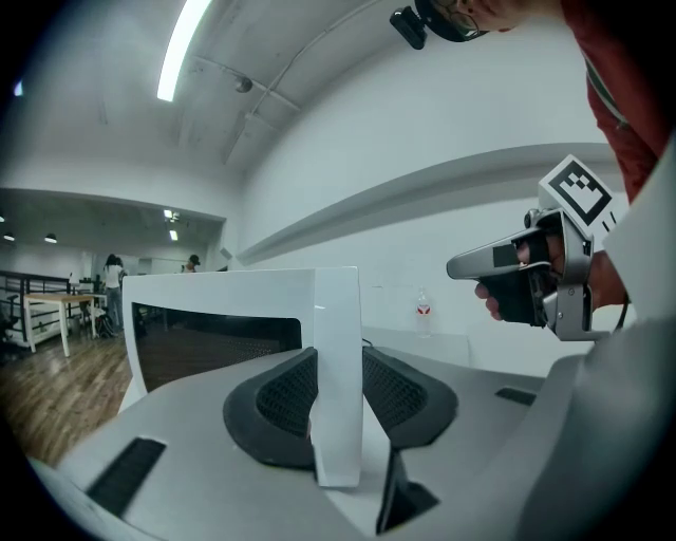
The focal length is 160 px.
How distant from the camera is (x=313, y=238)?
126.8cm

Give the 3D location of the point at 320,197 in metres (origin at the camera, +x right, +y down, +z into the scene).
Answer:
(-0.127, -0.474, 1.000)

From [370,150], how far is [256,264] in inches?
75.14

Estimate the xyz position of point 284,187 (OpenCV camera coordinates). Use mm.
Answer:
(-513, -755, 1350)

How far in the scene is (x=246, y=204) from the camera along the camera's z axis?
6.864 feet

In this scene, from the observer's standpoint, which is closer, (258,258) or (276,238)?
(276,238)

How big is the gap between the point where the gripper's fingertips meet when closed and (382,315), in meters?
0.793

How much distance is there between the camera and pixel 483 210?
1.809ft

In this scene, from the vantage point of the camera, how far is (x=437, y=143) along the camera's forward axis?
0.536 metres

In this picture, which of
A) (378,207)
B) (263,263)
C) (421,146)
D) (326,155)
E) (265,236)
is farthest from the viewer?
(263,263)

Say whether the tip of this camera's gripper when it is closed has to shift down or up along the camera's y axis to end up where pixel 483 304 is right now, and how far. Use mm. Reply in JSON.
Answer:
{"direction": "down", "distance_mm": 102}

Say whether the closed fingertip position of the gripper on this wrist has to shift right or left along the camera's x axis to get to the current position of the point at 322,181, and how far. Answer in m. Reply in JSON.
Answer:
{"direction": "left", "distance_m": 0.125}

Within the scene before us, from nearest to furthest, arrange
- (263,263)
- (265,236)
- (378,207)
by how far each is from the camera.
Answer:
(378,207) → (265,236) → (263,263)

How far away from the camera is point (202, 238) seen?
4.404m

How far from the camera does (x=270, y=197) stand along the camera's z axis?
152.1cm

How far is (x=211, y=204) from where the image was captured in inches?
79.20

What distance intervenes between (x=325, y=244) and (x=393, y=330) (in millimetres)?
740

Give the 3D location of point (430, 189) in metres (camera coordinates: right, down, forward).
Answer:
(0.466, -0.407, 0.709)

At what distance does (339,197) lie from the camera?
0.890 meters

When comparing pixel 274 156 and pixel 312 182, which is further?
pixel 274 156

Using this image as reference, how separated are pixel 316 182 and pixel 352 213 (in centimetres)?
35.6

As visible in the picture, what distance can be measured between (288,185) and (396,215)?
1009 millimetres

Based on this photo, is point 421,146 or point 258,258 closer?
point 421,146

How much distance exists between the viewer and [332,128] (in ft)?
3.275

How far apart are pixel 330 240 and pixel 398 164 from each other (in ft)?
2.193

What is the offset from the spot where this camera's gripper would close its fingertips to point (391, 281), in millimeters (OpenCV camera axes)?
(267, 17, 716)

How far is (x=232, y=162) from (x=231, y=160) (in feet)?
0.152
